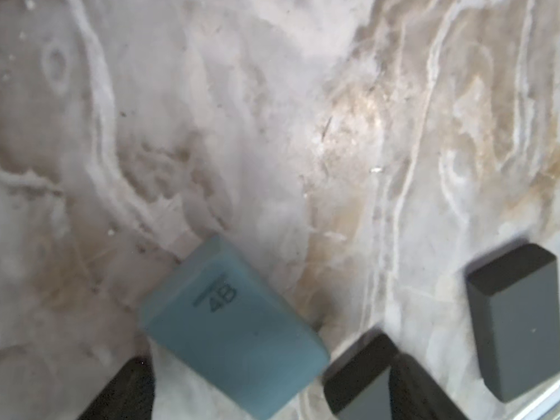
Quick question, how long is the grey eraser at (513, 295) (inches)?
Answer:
1.8
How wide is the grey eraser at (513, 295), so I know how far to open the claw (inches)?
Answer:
1.0
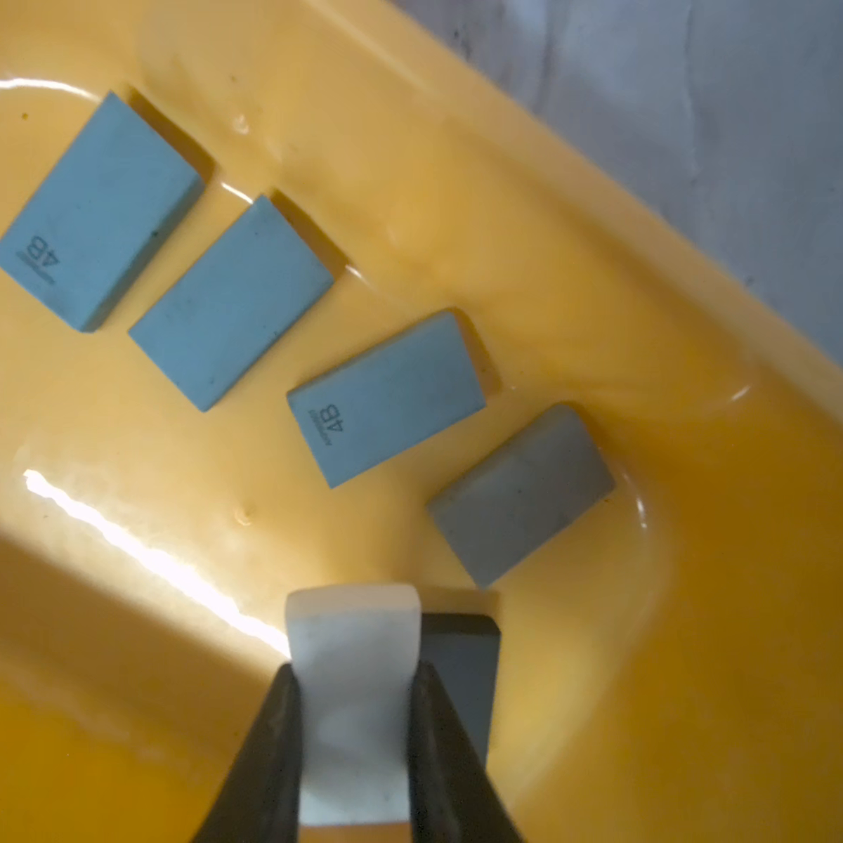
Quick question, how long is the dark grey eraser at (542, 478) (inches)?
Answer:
1.7
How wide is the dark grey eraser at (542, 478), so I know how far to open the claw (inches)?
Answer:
1.0
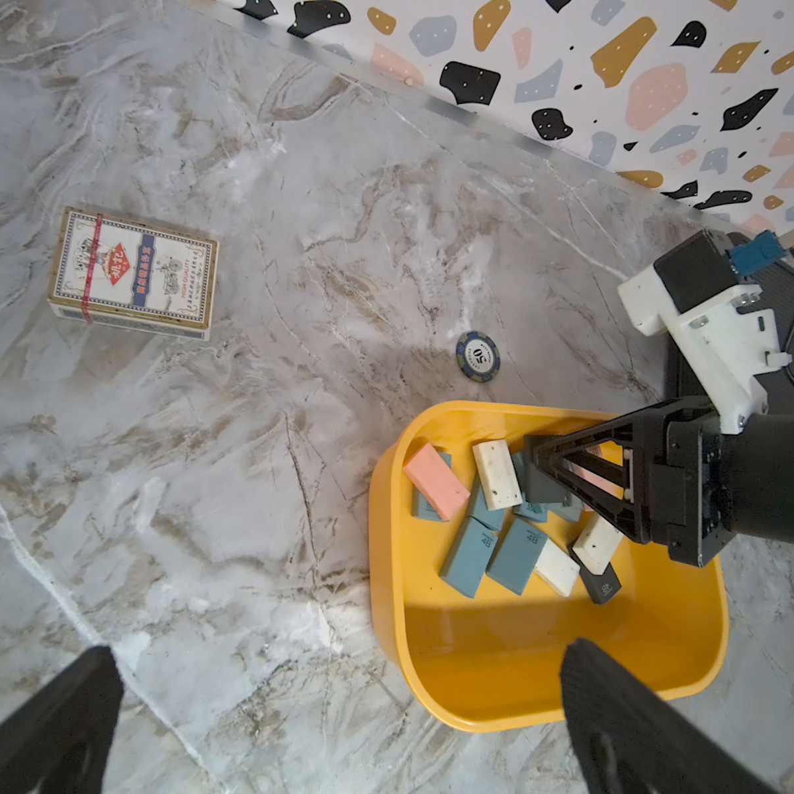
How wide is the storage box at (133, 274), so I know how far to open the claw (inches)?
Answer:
2.4
